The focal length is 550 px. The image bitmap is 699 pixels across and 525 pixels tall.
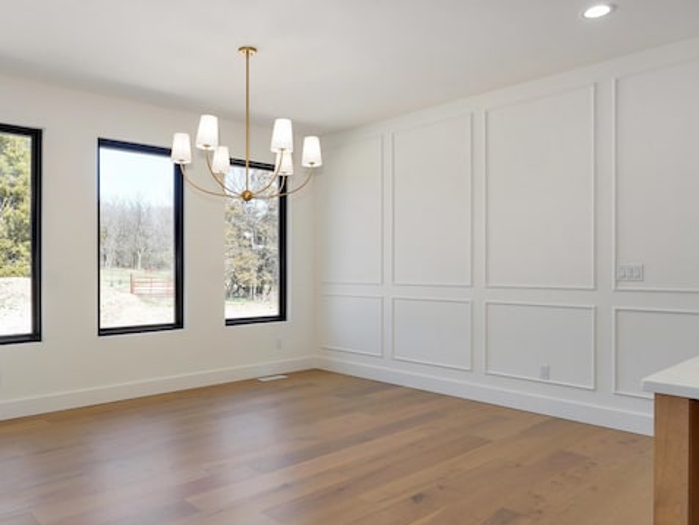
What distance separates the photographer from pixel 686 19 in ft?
11.7

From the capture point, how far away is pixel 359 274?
601 centimetres

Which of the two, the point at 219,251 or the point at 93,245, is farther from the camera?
the point at 219,251

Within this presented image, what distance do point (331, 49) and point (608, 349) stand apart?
2972 millimetres

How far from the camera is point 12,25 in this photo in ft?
10.8

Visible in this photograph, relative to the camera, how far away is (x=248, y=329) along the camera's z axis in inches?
227

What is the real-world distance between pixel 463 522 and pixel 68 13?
3.51 m

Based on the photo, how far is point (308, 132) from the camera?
20.3 feet

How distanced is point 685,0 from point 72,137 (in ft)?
14.5

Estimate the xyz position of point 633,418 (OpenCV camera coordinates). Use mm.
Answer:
(2005, 1109, 4082)

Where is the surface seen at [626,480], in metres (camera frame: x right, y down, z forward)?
(1.52, 1.20, 3.18)

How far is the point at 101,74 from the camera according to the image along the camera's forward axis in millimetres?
4151

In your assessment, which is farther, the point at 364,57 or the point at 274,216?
the point at 274,216

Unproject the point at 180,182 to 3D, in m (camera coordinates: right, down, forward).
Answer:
(-1.65, -0.78, 5.27)

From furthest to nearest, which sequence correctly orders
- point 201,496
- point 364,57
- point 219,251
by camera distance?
point 219,251, point 364,57, point 201,496

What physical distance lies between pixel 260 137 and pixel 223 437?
3.38 m

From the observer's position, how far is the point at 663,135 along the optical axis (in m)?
4.02

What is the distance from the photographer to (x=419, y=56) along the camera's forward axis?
401 cm

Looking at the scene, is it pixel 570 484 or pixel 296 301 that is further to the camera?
pixel 296 301

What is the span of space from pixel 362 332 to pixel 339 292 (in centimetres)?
55

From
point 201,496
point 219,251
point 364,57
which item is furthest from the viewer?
point 219,251

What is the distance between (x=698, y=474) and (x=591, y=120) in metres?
3.33

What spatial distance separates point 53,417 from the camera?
4.15 meters
